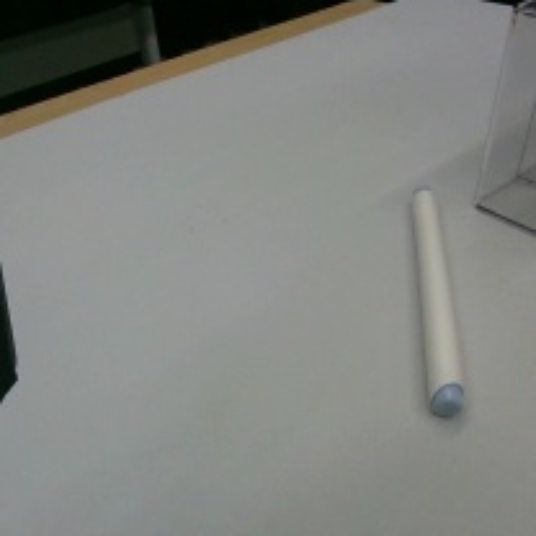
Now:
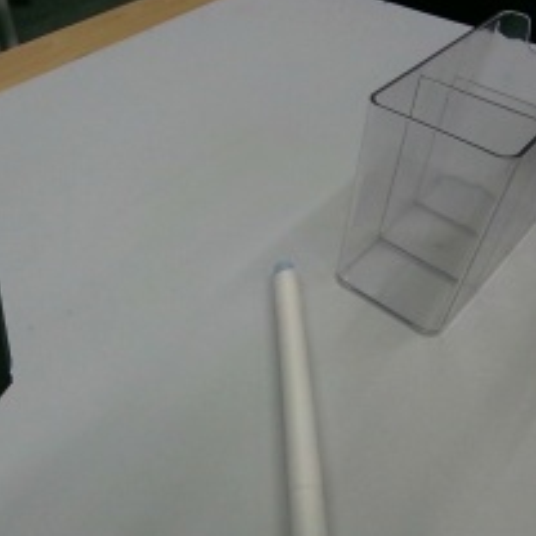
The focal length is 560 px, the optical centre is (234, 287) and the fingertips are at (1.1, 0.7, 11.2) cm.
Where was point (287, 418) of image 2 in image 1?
[424, 293]
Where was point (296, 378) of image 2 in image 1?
[434, 263]
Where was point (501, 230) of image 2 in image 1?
out of view
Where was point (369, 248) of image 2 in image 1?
[508, 184]
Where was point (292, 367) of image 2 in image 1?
[430, 256]
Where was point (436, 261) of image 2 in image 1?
out of view
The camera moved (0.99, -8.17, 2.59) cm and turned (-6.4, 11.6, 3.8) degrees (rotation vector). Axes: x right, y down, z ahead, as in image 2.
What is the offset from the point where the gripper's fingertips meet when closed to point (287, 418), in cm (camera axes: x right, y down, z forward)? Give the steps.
Match in image 1: (424, 293)
Lens distortion: small
Corrected for the turn = (424, 293) rotated by (6.4, -11.6, -3.8) degrees = (303, 223)
Parallax in y = 223 − 418 = -195 px
Pixels from centre = 223 − 287 = -64 px
Depth = (focal length × move down − pixels from centre × move ahead) ÷ parallax = (560 × (-8.17) − (-64) × 2.59) ÷ (-195) = (-4575.2 − (-165.76)) ÷ (-195) = -4409.44 ÷ (-195) = 22.6 cm
Right of the camera = (x − centre x) × depth ÷ focal length = (287 − 234) × 22.6 ÷ 560 = 2.1 cm
Down from the camera = (y − centre y) × depth ÷ focal length = (418 − 287) × 22.6 ÷ 560 = 5.3 cm
From the fingertips = (right, down, depth) − fingertips = (2.1, 5.3, 22.6) − (1.1, 0.7, 11.2) = (1.0, 4.6, 11.4) cm
Between the fingers? no
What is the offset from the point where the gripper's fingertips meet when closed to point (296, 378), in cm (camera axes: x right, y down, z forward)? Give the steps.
Match in image 1: (434, 263)
Lens distortion: small
Corrected for the turn = (434, 263) rotated by (6.4, -11.6, -3.8) degrees = (311, 193)
Parallax in y = 193 − 378 = -185 px
Pixels from centre = 193 − 287 = -94 px
Depth = (focal length × move down − pixels from centre × move ahead) ÷ parallax = (560 × (-8.17) − (-94) × 2.59) ÷ (-185) = (-4575.2 − (-243.46)) ÷ (-185) = -4331.74 ÷ (-185) = 23.4 cm
Right of the camera = (x − centre x) × depth ÷ focal length = (296 − 234) × 23.4 ÷ 560 = 2.6 cm
Down from the camera = (y − centre y) × depth ÷ focal length = (378 − 287) × 23.4 ÷ 560 = 3.8 cm
From the fingertips = (right, down, depth) − fingertips = (2.6, 3.8, 23.4) − (1.1, 0.7, 11.2) = (1.5, 3.1, 12.2) cm
Between the fingers? no
